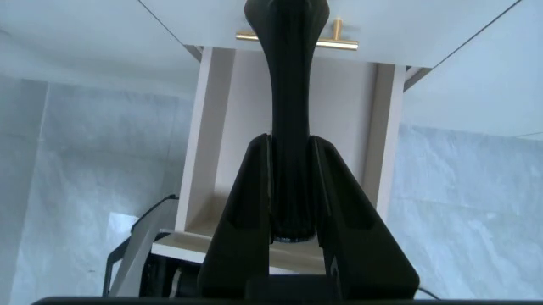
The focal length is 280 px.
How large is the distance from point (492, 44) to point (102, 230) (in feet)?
4.35

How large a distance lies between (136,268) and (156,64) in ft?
1.98

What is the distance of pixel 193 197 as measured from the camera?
0.52m

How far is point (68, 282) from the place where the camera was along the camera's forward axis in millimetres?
1149

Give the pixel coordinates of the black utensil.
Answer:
(288,76)

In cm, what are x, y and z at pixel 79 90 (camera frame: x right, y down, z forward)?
(-79.6, -26.2, 114.0)

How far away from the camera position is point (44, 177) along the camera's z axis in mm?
1160

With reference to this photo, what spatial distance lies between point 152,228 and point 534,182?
1.23 meters

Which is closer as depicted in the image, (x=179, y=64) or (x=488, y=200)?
(x=179, y=64)

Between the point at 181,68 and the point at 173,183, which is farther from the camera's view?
the point at 173,183

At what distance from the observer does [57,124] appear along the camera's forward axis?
3.764ft

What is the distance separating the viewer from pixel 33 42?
509 millimetres

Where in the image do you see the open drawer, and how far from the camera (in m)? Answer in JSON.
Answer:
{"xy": [205, 144], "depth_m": 0.541}

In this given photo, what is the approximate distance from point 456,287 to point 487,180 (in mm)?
377

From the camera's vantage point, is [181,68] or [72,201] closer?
[181,68]

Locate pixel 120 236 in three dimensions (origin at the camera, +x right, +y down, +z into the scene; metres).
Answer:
(-0.613, 0.342, 1.120)

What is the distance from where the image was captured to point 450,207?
0.92 metres

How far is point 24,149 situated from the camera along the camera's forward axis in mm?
1061

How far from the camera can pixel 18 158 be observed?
1.05m
